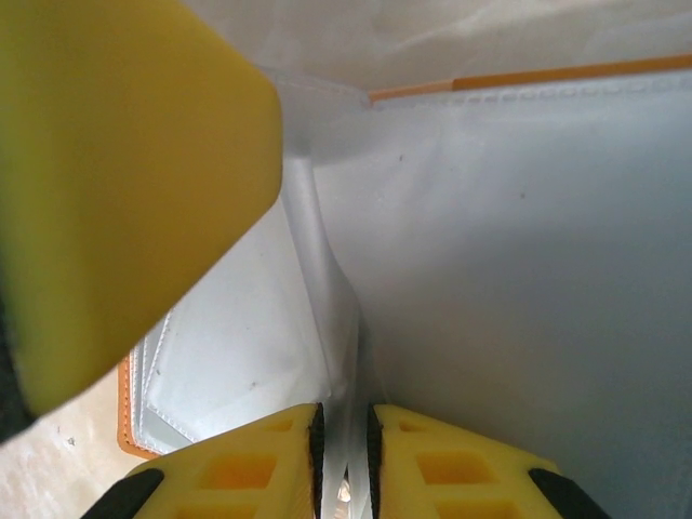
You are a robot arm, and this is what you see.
**Point to the card holder.**
x=519, y=216

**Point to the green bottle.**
no green bottle visible

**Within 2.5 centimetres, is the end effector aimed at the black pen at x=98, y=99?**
no black pen in this image

